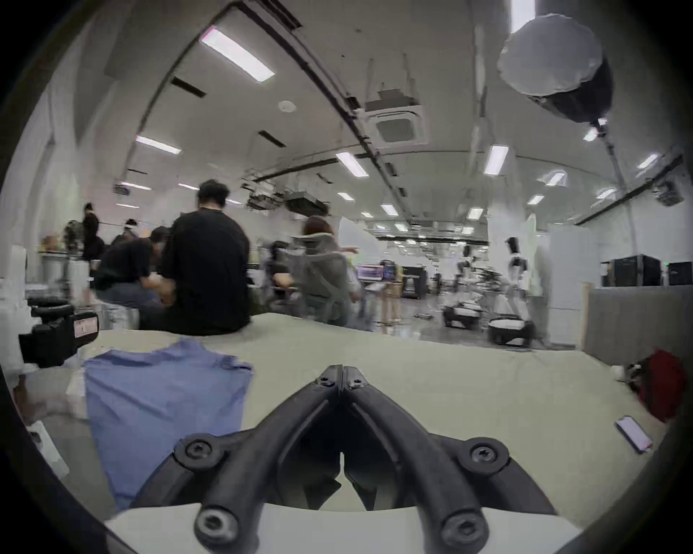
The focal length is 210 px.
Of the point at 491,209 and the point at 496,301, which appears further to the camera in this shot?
the point at 491,209

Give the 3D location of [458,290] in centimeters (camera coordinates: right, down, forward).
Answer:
(207.8, 24.5, 345.4)

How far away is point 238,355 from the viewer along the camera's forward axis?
0.60 m

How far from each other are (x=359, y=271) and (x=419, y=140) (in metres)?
2.64

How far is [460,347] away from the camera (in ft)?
2.80

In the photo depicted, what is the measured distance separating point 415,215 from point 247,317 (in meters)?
7.83

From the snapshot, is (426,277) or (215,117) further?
(426,277)

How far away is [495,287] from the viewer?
290.9cm

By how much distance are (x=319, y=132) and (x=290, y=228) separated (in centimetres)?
392.6

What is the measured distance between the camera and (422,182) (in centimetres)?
643.0

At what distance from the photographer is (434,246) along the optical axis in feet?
23.06

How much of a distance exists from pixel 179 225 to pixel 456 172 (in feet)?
23.56

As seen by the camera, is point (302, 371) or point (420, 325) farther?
point (420, 325)

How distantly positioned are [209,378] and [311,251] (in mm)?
890

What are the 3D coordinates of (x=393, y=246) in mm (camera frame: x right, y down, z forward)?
(1789, -1166, 7586)

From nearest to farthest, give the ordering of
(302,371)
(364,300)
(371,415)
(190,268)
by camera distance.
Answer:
(371,415), (302,371), (190,268), (364,300)

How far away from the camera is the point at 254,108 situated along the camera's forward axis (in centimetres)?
367.2

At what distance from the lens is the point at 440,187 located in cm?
637.2

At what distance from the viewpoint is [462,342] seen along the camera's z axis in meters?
2.50

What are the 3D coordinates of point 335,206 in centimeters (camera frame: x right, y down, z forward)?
(-42.8, -279.0, 781.8)

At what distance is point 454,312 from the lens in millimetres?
3277

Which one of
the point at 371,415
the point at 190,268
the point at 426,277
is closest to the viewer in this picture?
the point at 371,415

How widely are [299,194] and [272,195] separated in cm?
134.9
